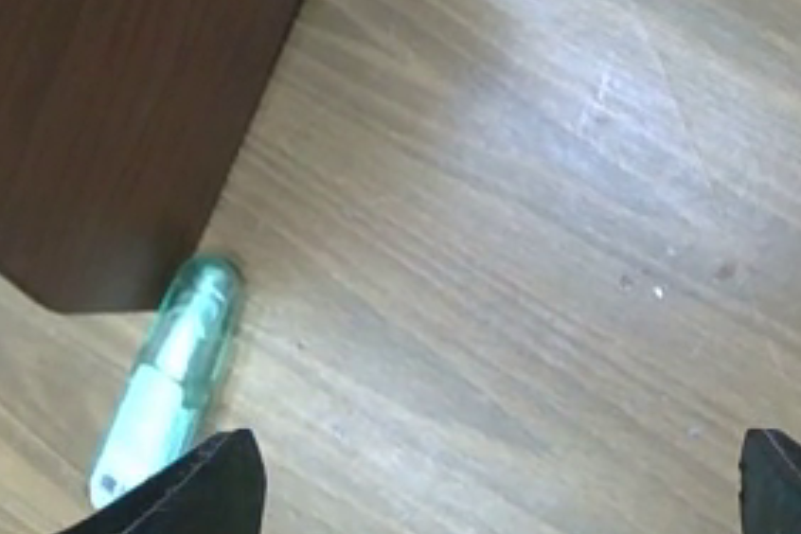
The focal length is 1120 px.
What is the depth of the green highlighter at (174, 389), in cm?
32.9
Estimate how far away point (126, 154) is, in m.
0.296
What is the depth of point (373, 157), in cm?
32.5
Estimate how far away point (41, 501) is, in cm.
36.3
